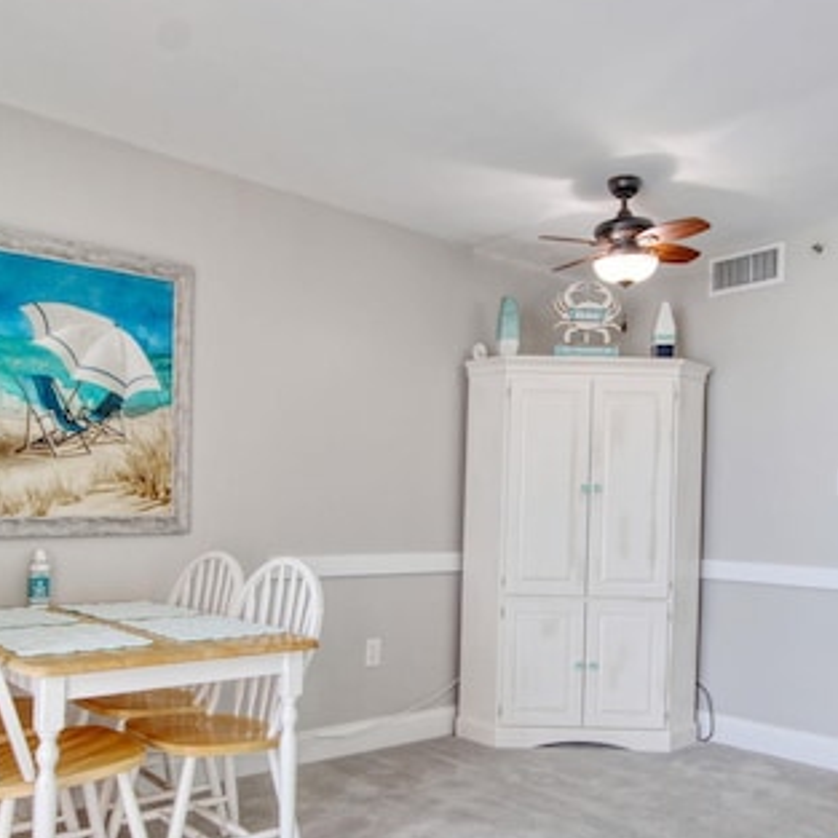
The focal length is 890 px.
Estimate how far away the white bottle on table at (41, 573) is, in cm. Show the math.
Endpoints: (39, 548), (39, 605)
Actual span: about 19.4 cm
Apparent span = 605 - 548 = 57 px
Distance from the camera = focal length * actual span / apparent span = 890 * 19.4 / 57 = 302.9 cm
